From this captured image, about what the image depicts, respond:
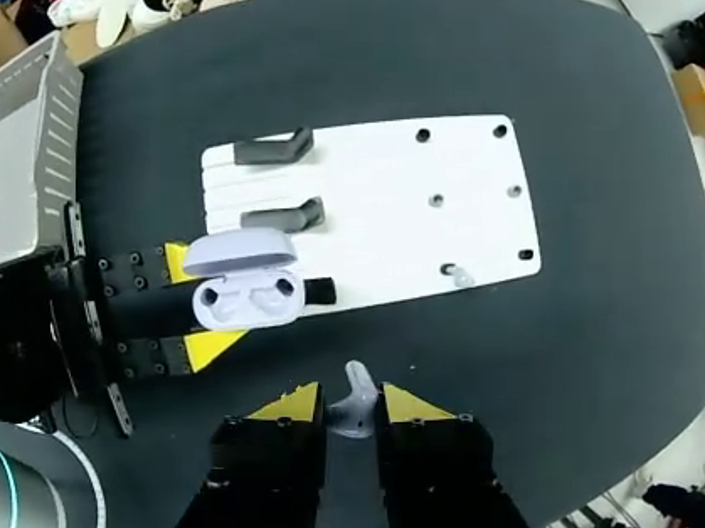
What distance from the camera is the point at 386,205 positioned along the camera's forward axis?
301 mm

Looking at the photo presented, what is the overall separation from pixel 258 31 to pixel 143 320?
31.7cm

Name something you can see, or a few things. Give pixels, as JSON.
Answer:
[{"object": "pale earbud", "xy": [350, 411]}]

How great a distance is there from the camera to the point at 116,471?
288 mm

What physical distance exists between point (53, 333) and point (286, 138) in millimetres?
247

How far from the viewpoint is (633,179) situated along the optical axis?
0.33 m

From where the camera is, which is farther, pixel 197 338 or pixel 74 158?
pixel 74 158

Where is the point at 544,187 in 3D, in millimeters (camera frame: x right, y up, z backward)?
(196, 77, -320)

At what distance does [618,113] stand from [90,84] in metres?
0.66

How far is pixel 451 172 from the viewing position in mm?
305

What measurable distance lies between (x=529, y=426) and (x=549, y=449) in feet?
0.17

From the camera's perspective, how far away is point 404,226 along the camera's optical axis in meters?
0.30

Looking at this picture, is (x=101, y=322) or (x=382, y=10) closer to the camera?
(x=101, y=322)

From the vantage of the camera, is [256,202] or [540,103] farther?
[540,103]

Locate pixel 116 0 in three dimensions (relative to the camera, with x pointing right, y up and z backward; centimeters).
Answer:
(-52.5, 57.9, -49.0)

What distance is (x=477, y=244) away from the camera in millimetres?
305

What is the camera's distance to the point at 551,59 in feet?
1.07

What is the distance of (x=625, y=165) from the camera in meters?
0.33
